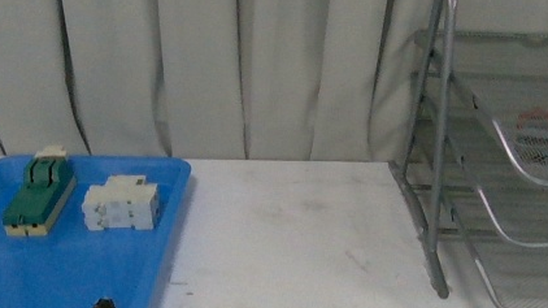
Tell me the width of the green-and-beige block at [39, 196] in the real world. Roughly 5.4 cm.
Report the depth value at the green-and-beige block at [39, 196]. Maybe 58.9 cm.
